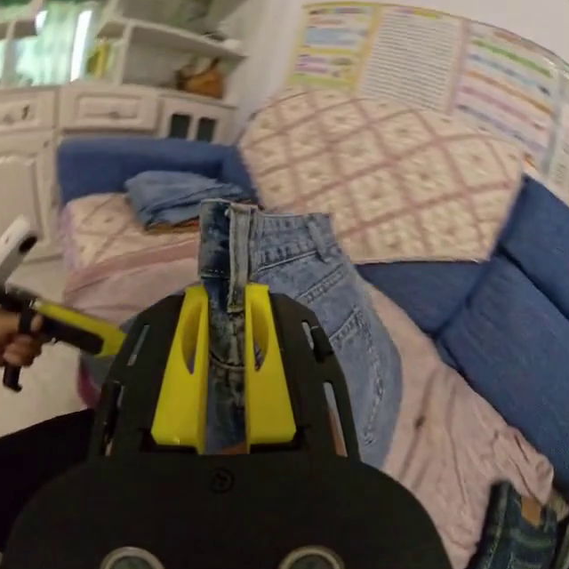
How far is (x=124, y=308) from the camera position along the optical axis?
0.553 meters

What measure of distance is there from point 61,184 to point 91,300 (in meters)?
0.856

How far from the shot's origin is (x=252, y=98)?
1.722 metres

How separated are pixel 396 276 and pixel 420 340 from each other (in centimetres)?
25.9

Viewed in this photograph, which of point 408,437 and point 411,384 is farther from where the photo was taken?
point 411,384

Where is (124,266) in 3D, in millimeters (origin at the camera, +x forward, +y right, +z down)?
(696, -514, -64)

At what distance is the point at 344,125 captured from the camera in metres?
1.040

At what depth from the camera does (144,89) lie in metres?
1.165

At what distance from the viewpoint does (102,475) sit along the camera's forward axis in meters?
0.036

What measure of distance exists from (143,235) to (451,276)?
3.916 feet

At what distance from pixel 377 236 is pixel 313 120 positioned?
696mm

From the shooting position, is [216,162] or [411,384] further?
[216,162]

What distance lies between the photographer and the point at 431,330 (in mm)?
914

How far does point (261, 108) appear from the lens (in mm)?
1274

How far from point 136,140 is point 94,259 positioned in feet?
2.812

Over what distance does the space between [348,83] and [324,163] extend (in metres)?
0.977

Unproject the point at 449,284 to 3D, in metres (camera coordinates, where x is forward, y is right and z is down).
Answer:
(0.845, 0.626, -0.006)

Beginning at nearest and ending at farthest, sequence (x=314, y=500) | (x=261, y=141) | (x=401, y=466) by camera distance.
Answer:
(x=314, y=500) → (x=401, y=466) → (x=261, y=141)

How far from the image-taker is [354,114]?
40.21 inches

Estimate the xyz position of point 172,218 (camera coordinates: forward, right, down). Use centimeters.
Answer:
(95.0, -46.5, -28.4)

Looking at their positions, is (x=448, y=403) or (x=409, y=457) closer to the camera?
(x=409, y=457)

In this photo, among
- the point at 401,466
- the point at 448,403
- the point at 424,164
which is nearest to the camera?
the point at 401,466

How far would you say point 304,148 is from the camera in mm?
1135
